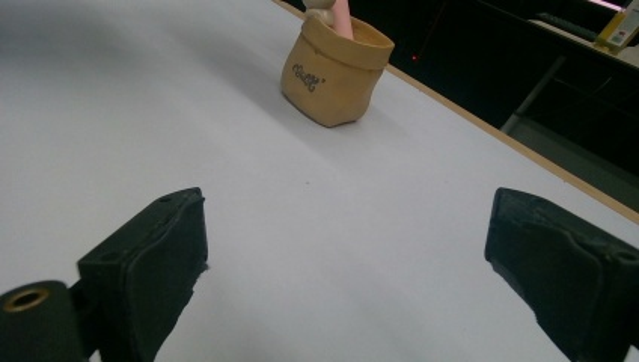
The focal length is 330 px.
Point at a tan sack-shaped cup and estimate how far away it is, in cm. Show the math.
Pixel: (333, 67)
Opposite edges: (293, 50), (373, 88)
Size in pixels = √((373 - 293)² + (88 - 50)²) = 89 px
Actual size ≈ 7.6 cm
Depth = focal length · actual size / size in pixels = 330 · 7.6 / 89 = 28.2 cm
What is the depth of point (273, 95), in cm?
30.7
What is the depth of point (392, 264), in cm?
19.2
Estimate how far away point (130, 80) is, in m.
0.254
